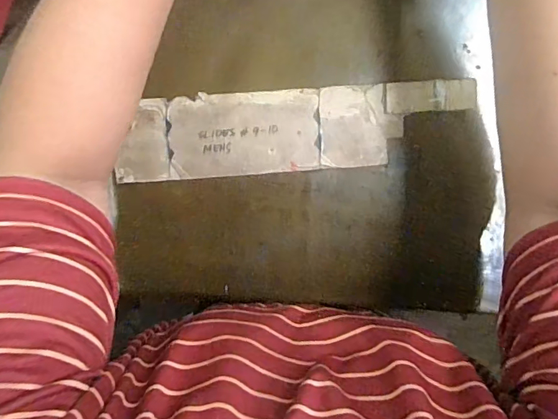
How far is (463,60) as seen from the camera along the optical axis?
41.2 cm

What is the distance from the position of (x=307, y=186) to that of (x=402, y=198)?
0.09 metres

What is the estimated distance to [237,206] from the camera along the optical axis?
0.43 metres

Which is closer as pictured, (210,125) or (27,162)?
(27,162)

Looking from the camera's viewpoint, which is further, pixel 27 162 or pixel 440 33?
pixel 440 33

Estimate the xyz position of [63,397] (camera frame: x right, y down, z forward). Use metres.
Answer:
(-0.108, 0.094, 0.229)

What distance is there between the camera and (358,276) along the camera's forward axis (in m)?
0.43

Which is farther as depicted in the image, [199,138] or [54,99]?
[199,138]

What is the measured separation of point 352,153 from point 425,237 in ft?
0.35

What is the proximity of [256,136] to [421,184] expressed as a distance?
0.16m

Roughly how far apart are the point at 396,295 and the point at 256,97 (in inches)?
8.86

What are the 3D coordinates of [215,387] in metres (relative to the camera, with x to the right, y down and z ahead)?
(-0.038, 0.106, 0.272)

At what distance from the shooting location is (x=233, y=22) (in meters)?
0.41

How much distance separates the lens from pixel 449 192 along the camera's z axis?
0.43 m

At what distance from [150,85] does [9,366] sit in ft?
0.86

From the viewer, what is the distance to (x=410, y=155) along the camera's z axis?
1.392ft

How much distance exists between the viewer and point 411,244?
435 millimetres

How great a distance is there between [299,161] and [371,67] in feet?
0.35

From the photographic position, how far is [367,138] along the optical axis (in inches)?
16.47

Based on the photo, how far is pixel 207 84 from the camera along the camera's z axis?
1.385ft

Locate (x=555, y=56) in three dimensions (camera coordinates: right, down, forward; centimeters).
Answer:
(17.0, -9.4, 28.0)
